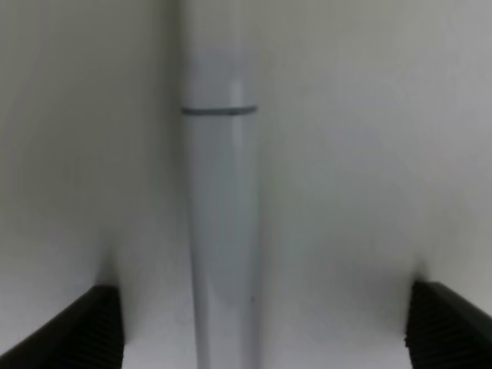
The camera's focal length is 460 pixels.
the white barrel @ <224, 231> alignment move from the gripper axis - 0.009 meters to the left / 0.025 meters up
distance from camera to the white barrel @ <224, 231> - 0.107 meters
